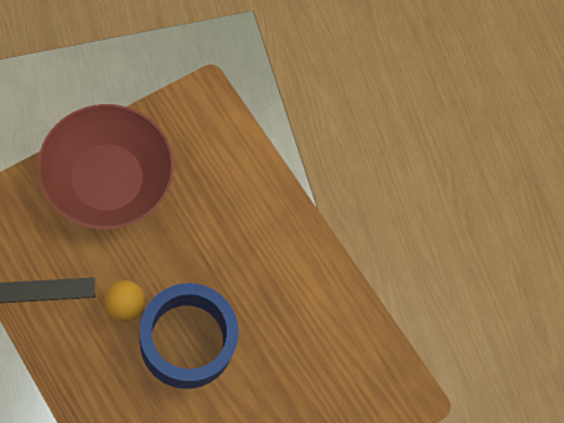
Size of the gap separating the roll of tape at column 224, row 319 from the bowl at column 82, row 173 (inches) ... 3.2
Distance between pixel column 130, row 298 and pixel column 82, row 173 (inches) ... 6.6
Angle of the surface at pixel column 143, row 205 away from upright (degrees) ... 41
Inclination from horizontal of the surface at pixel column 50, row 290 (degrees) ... 0
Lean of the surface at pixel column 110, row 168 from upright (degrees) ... 90
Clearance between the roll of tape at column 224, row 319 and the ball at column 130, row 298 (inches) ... 0.2
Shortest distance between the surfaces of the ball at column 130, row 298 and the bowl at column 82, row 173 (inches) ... 2.2
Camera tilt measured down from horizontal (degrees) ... 69
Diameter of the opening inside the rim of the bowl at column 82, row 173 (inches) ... 5.5
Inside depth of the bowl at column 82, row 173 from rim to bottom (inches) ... 1.4
